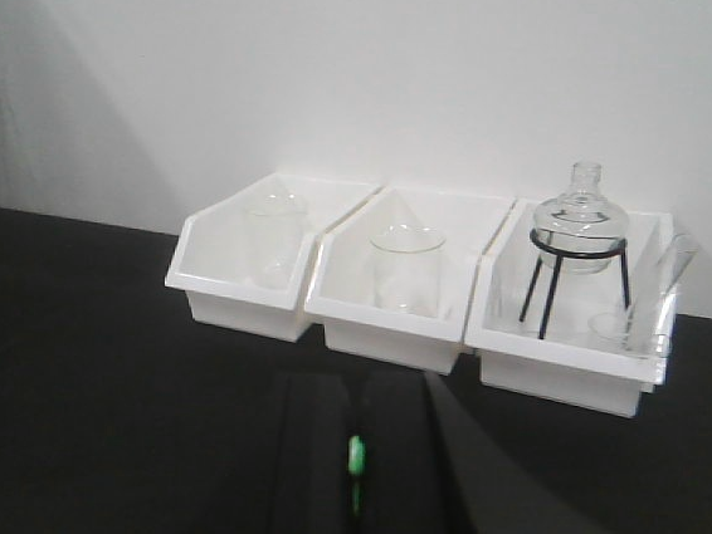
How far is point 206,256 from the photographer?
2.203 ft

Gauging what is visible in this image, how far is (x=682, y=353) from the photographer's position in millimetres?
605

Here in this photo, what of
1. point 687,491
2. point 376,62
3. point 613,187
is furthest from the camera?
point 376,62

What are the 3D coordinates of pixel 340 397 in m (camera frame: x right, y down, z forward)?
(-0.003, 0.023, 0.111)

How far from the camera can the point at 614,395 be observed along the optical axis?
1.669ft

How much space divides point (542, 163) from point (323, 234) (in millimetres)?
254

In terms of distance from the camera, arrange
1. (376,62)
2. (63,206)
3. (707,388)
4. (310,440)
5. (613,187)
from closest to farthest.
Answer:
(310,440)
(707,388)
(613,187)
(376,62)
(63,206)

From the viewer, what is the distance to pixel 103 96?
2.866 ft

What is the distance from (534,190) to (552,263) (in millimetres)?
181

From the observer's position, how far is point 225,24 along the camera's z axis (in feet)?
2.482

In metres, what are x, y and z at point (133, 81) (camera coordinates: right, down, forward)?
(-0.301, -0.253, 0.843)

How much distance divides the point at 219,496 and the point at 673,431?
0.512 meters

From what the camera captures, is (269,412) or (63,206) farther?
(63,206)

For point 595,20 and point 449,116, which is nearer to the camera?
point 595,20

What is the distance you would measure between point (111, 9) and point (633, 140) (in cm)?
66.1

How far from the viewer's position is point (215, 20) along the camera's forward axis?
76.0 cm

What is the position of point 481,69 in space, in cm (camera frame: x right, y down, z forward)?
(13.3, -21.0, 65.9)

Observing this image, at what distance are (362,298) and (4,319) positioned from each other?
0.405 meters

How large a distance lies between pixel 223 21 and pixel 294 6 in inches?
4.00

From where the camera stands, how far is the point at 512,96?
2.158ft

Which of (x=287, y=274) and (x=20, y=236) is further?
(x=20, y=236)

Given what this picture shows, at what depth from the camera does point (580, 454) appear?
0.483 m

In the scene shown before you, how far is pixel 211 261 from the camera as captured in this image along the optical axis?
678mm
